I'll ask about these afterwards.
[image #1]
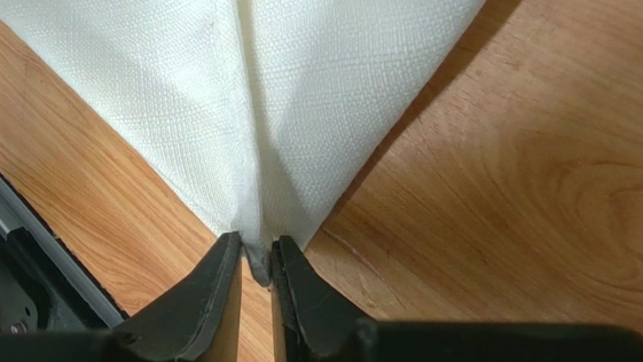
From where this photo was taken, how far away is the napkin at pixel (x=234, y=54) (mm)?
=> 129
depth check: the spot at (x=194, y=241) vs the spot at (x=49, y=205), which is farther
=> spot at (x=49, y=205)
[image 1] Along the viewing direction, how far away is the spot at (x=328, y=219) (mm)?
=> 144
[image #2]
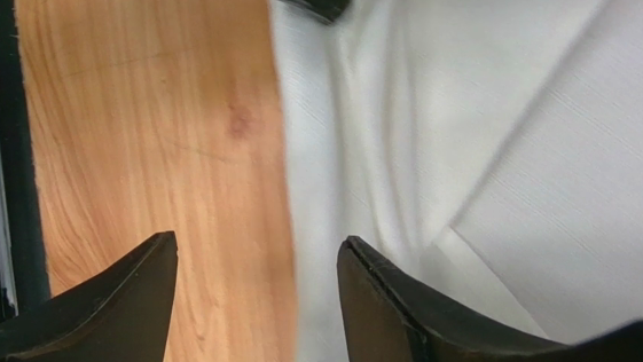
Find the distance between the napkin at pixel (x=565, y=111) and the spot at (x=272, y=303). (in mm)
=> 139
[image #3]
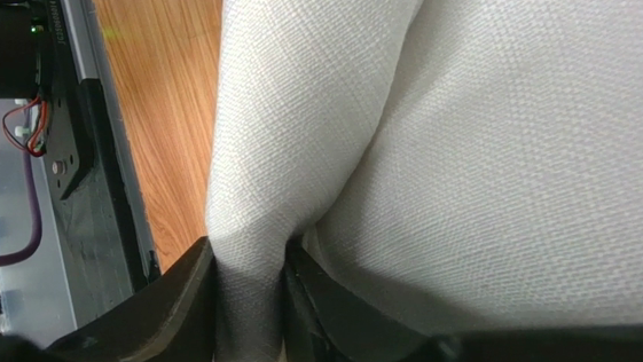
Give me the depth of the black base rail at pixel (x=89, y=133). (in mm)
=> 285
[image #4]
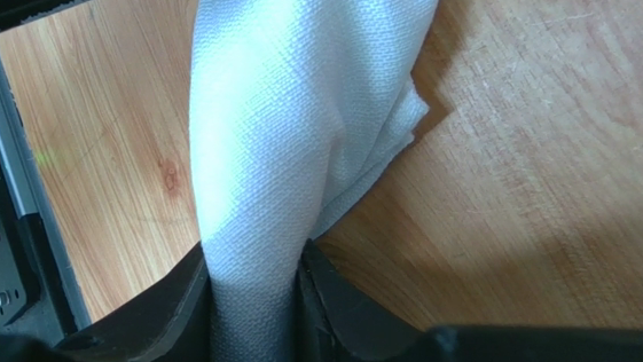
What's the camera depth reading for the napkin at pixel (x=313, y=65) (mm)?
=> 111
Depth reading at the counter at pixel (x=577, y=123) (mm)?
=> 106
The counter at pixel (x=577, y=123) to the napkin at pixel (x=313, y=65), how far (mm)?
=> 55
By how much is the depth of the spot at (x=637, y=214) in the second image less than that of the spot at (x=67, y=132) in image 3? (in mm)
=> 96
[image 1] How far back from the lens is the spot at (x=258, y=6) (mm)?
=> 124
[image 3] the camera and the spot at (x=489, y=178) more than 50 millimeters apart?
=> yes
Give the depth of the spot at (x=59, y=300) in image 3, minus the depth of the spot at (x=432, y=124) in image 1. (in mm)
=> 247
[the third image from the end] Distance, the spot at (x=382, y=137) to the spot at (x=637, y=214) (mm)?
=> 95
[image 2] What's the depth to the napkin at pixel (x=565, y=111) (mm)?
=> 199
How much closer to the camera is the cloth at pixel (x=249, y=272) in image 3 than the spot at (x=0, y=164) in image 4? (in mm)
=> 183
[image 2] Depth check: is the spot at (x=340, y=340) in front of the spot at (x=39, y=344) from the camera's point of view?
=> no
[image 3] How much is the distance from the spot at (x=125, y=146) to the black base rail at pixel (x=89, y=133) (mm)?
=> 29
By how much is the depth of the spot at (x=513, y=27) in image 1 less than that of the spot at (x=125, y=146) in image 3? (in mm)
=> 171
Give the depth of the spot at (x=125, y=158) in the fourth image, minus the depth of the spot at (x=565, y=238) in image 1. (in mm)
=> 99
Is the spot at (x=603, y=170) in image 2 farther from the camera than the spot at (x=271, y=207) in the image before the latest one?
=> yes
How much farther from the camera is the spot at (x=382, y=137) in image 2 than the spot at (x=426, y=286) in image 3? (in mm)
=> 91
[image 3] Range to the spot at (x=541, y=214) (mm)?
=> 97
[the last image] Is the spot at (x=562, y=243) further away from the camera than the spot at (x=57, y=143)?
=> no
